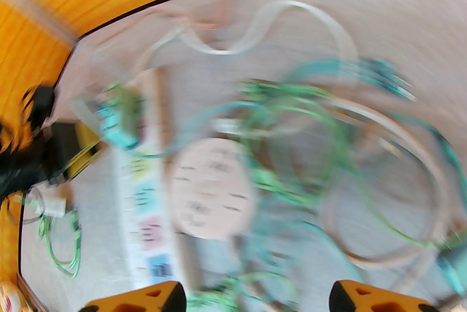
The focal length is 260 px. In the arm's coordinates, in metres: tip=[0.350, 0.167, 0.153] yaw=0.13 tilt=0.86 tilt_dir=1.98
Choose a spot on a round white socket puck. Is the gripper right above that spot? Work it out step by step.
Round white socket puck: at (211, 193)
Spot straight below the gripper: (301, 259)
Gap right in the image ~ -0.082 m
Gap up in the image ~ 0.066 m
Image right, in the arm's axes = (cos(yaw), sin(yaw)) = (cos(0.13), sin(0.13)) = (0.992, 0.130)
Image up, in the arm's axes = (-sin(yaw), cos(yaw)) = (-0.130, 0.992)
Move = gap right * image right + gap up * image up = -0.082 * (0.992, 0.130) + 0.066 * (-0.130, 0.992) = (-0.090, 0.055) m
Goal = tip + move = (0.350, 0.167) + (-0.090, 0.055) = (0.260, 0.222) m
Length of the move = sqrt((-0.090)**2 + 0.055**2) = 0.105 m
Lined up (within 0.02 m)? 0.105 >= 0.02, so no
